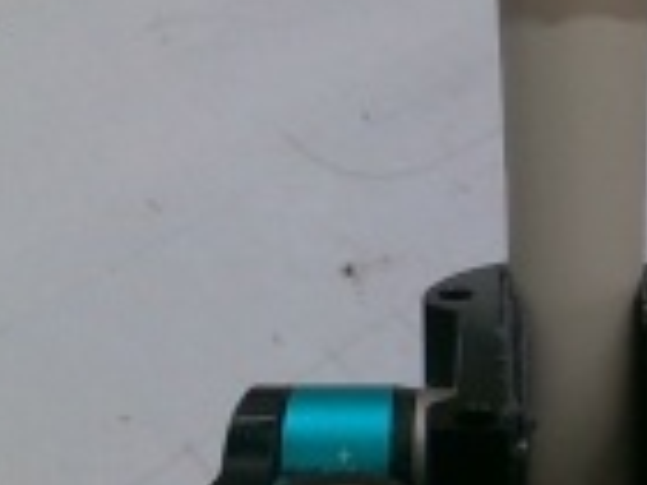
Between the utensil at (570,30) and pixel (404,108), what's the distance? Report lengths in mm. -> 213 mm
How far back from the lens is the utensil at (570,30)? Report lengths in mm. -> 86 mm
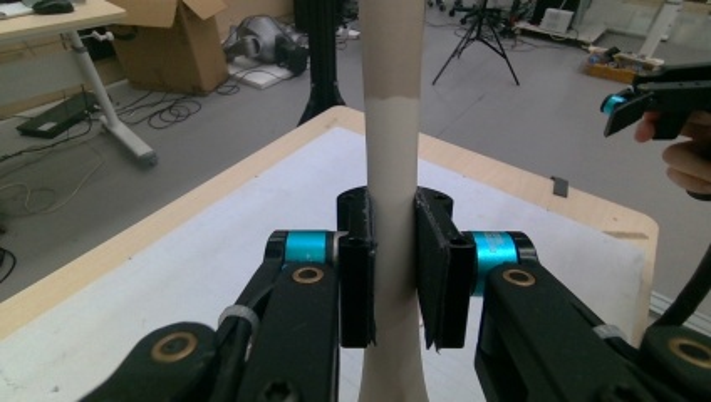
Between pixel (25,250) and the spatula at (389,126), what's the distance? Report lengths in mm. -> 1673 mm
How far back from the lens is the spatula at (389,126)? Report lengths in mm. -> 87 mm
